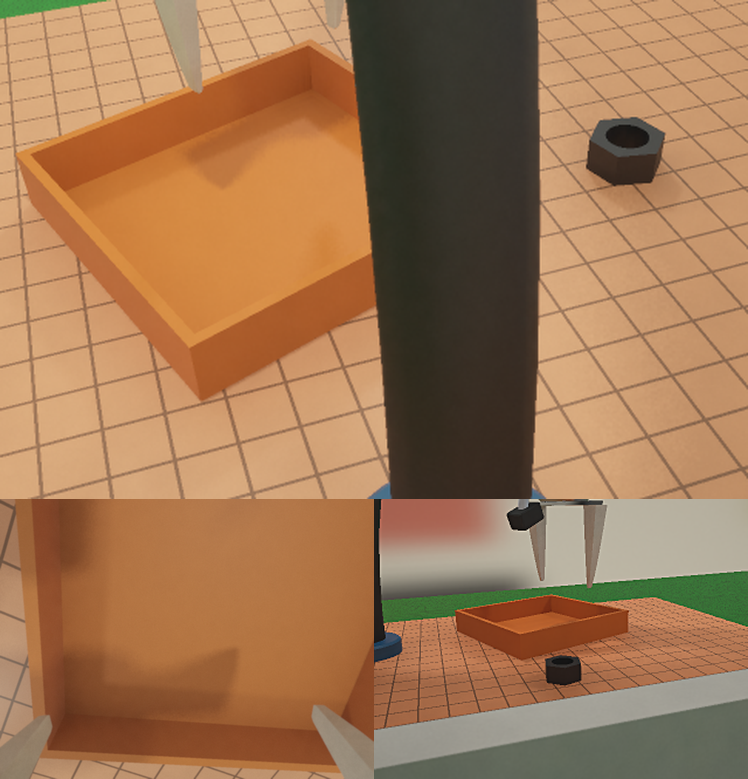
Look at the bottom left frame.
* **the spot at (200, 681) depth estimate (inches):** 7.5
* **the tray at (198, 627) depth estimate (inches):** 6.9
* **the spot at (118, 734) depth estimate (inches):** 7.2
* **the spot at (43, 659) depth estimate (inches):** 5.6
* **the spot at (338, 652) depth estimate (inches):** 7.4
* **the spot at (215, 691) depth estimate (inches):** 7.6
